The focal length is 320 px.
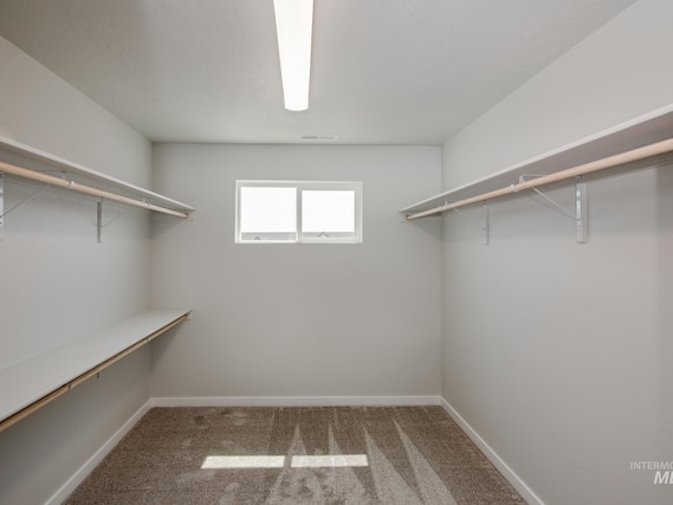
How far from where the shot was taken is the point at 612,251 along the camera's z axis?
4.26ft

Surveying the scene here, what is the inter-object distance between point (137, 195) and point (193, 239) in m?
0.63

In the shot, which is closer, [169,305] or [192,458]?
[192,458]

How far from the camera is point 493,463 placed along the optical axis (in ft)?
6.84

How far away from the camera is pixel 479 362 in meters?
2.30

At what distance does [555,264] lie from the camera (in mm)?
1588

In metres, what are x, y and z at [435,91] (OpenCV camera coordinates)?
(0.59, -0.96, 1.92)

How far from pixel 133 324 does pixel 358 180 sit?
2128mm

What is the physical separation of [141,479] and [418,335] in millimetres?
2244

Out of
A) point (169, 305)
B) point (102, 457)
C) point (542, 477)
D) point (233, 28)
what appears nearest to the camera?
point (233, 28)

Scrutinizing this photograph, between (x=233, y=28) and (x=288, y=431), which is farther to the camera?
(x=288, y=431)

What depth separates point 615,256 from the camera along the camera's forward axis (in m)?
1.28

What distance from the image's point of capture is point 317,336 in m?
2.93

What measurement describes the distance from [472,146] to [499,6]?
4.03 feet

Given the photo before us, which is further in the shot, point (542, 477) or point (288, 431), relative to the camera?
point (288, 431)

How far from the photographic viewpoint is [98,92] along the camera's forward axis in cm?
195

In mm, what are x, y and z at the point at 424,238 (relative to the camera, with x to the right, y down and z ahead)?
(807, -129, 2969)

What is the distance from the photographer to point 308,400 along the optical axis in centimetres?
289

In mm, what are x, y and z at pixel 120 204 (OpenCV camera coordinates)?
(-1552, -347, 2338)

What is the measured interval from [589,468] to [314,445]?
1597 mm

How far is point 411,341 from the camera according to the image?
2946 mm

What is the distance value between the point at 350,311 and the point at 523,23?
228cm

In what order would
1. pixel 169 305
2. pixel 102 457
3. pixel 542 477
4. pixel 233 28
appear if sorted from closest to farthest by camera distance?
pixel 233 28 < pixel 542 477 < pixel 102 457 < pixel 169 305
